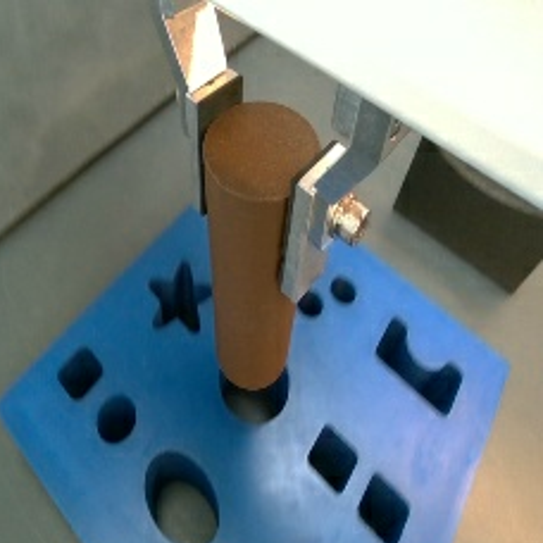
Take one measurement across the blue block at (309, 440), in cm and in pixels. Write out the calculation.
Actual span ≈ 26.9 cm
Opposite edges: (20, 380), (472, 475)
Span in the image = √((472 − 20)² + (475 − 380)²) = 462 px
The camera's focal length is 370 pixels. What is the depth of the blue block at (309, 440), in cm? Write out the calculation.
Distance = focal length × actual span / span in the image = 370 × 26.9 / 462 = 21.5 cm
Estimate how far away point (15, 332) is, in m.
0.294
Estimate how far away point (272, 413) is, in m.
0.267
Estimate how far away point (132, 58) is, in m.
0.386
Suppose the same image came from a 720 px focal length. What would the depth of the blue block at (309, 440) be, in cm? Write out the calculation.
Distance = focal length × actual span / span in the image = 720 × 26.9 / 462 = 41.9 cm
